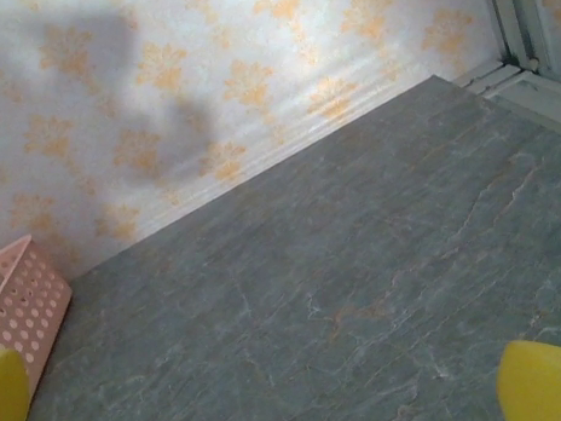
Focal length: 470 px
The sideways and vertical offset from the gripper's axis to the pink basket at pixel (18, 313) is 22.2 cm left and 22.1 cm down.
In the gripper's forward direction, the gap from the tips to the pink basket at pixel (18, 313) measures 27.0 cm.
